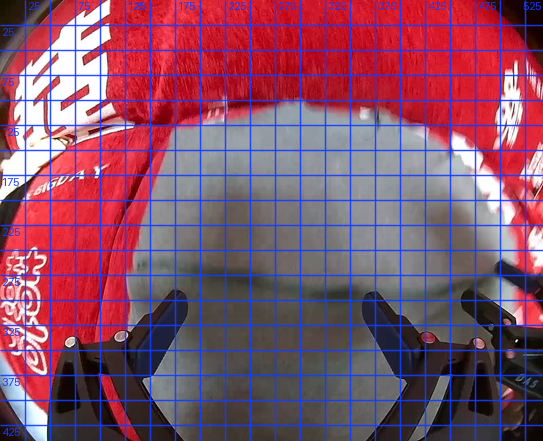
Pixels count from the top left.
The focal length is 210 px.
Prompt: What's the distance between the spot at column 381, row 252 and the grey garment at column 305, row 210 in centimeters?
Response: 7.1 cm

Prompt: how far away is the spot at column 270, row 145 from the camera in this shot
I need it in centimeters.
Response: 20.9 cm

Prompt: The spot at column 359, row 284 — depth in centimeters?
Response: 13.9 cm

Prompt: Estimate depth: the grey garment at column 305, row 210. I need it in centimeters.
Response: 16.9 cm

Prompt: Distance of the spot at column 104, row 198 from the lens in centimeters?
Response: 20.2 cm

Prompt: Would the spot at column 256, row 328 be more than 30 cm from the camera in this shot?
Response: nope

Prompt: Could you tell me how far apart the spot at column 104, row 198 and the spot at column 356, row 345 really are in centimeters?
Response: 31.0 cm

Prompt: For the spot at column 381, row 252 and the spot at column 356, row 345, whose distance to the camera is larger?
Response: the spot at column 381, row 252

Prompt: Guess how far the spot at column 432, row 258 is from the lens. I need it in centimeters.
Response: 14.8 cm

